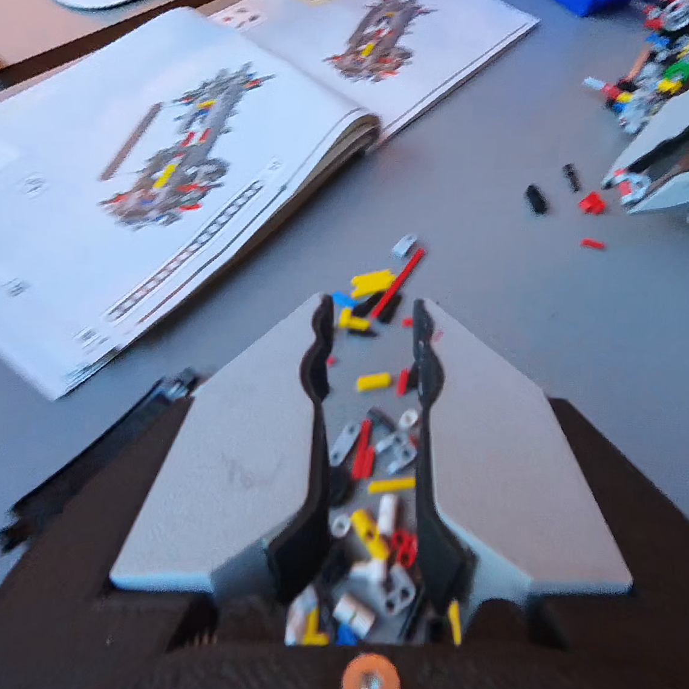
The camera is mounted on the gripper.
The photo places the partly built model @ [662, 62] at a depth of 43.6 cm.
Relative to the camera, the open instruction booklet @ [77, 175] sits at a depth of 31.0 cm.
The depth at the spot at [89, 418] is 24.5 cm.
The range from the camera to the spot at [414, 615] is 20.6 cm.
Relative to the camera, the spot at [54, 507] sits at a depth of 21.8 cm.
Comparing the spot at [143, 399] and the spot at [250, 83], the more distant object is the spot at [250, 83].
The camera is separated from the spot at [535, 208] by 33.8 cm.
